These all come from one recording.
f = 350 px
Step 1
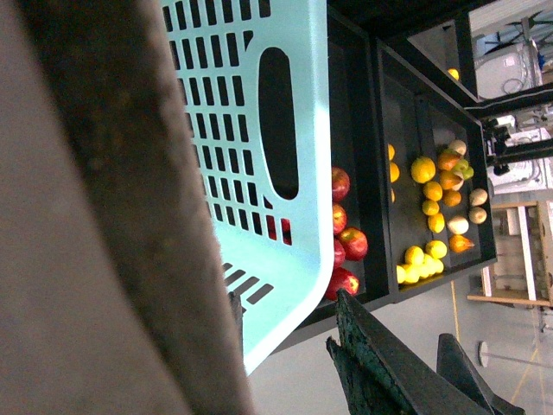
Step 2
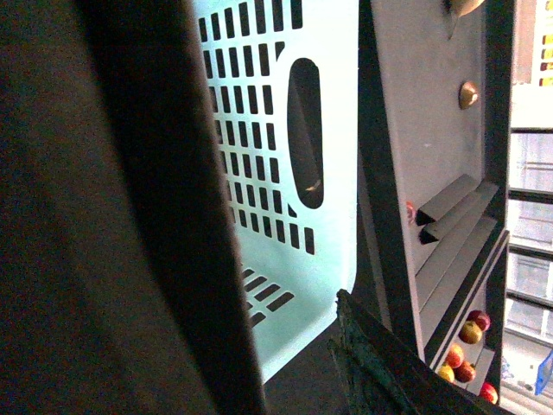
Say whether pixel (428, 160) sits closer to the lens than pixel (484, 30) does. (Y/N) Y
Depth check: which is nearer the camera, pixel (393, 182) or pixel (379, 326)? Between pixel (393, 182) and pixel (379, 326), the one more in the foreground is pixel (379, 326).
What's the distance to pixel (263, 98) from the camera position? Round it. In this image, the depth of pixel (263, 98) is roughly 29 cm.
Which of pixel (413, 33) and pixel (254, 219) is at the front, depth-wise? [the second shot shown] Of pixel (413, 33) and pixel (254, 219), the camera is closer to pixel (254, 219).
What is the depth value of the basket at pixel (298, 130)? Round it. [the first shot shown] In camera coordinates, the basket at pixel (298, 130) has a depth of 22 cm.
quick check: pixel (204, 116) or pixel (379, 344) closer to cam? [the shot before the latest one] Between pixel (204, 116) and pixel (379, 344), the one that comes first in depth is pixel (379, 344).
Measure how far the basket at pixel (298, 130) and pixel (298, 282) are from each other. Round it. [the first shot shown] distance from the basket at pixel (298, 130) to pixel (298, 282) is roughly 10 cm
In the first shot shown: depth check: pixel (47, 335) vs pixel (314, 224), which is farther Given pixel (47, 335) and pixel (314, 224), the farther one from the lens is pixel (314, 224).
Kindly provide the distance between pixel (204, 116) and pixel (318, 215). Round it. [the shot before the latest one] Measured point to point, pixel (204, 116) and pixel (318, 215) are 12 cm apart.
